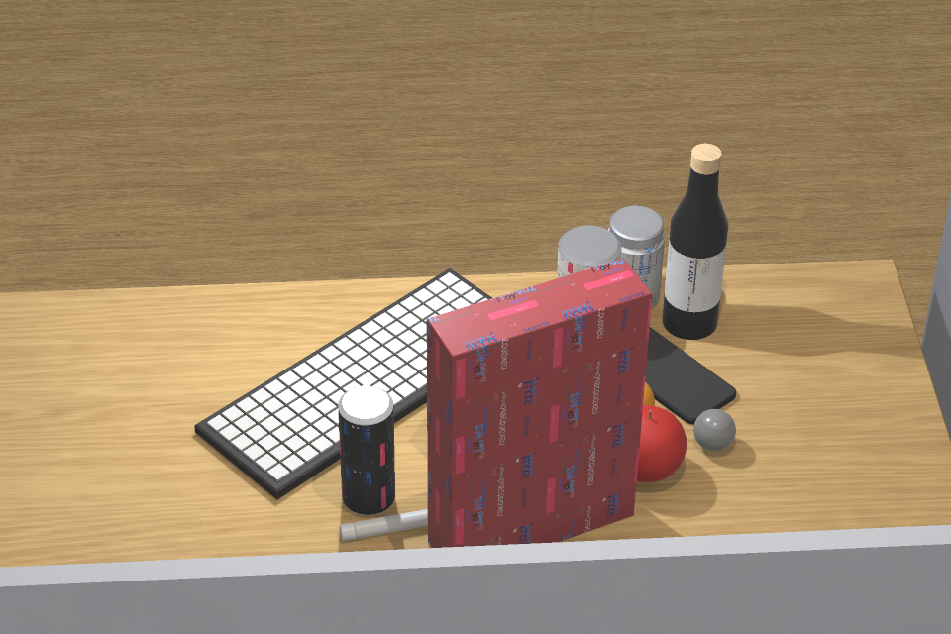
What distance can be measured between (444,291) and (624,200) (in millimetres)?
1331

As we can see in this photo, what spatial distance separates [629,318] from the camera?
2045 millimetres

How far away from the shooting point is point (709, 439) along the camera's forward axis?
7.468ft

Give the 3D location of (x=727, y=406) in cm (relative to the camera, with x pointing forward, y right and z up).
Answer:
(235.1, 26.2, -9.3)

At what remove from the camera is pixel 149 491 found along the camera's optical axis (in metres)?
2.252

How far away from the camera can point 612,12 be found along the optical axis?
13.614 ft

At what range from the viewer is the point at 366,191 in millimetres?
3755

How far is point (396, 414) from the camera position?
2.319 m

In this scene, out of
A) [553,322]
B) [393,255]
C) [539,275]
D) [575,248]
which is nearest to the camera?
[553,322]

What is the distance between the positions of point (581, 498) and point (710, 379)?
10.30 inches

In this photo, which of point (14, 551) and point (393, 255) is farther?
point (393, 255)

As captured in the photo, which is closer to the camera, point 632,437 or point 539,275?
point 632,437

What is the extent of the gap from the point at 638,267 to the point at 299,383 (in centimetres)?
38.1

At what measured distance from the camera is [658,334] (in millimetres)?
2420

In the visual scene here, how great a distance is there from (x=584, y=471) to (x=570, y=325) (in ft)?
0.651

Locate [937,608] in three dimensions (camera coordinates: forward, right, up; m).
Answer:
(1.831, 0.374, -0.236)

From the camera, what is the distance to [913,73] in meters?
4.018
